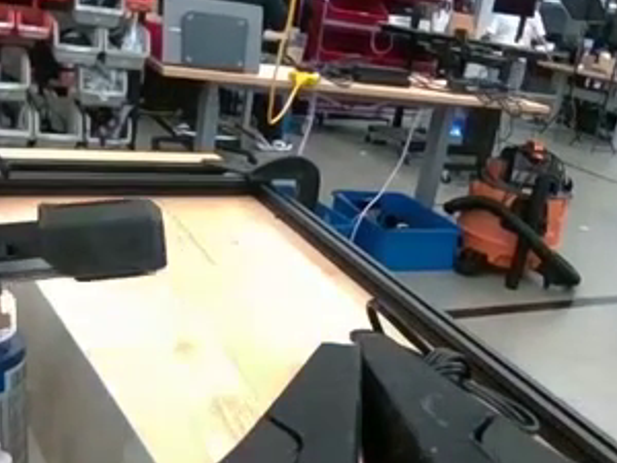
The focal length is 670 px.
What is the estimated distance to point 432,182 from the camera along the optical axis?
3.259 metres

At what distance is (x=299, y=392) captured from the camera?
0.080 metres

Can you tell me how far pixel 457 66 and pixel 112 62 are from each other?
220.9 centimetres

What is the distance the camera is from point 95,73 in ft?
6.958

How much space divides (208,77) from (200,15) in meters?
0.211

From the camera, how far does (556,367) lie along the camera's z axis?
228.5 centimetres

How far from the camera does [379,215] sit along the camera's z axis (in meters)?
3.020

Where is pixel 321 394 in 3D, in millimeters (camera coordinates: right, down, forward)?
(2, 19, 79)

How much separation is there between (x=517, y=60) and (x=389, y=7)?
130.6 centimetres

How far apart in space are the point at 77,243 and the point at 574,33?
5.733 metres

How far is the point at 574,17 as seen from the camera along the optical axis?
207.49 inches

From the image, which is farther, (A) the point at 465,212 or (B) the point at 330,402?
(A) the point at 465,212

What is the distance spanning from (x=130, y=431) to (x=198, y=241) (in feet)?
1.334

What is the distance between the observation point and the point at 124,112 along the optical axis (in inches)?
87.35

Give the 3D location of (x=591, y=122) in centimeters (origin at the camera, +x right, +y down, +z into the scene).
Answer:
(244.4, -94.2, 583.6)

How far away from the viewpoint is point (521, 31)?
4286 millimetres

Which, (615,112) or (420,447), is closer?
(420,447)

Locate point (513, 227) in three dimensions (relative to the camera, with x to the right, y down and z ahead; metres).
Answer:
(0.855, -0.016, 2.816)

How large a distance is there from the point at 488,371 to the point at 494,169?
2.633 metres

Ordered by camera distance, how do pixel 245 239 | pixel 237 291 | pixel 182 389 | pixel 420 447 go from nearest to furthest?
pixel 420 447 < pixel 182 389 < pixel 237 291 < pixel 245 239

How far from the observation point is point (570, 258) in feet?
11.133

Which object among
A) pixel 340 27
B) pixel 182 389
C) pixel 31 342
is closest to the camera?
pixel 31 342

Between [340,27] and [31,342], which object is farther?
[340,27]
